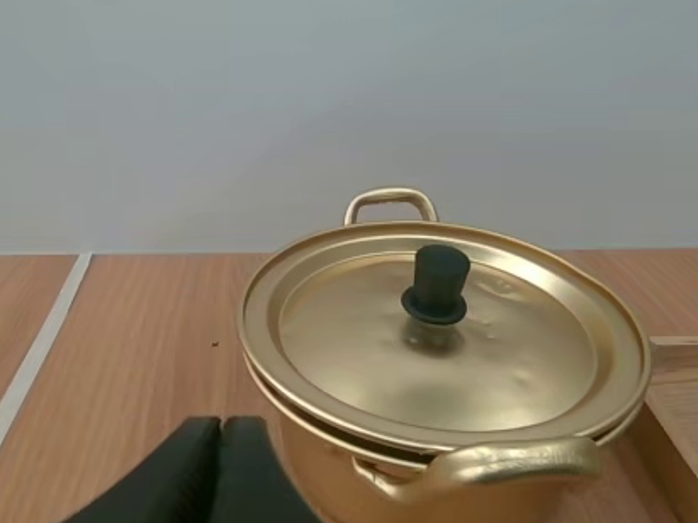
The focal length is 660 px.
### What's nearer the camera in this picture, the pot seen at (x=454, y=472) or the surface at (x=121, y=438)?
pot seen at (x=454, y=472)

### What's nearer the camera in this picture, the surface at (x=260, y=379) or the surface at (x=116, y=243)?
surface at (x=260, y=379)

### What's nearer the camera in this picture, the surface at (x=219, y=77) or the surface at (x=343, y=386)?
surface at (x=343, y=386)

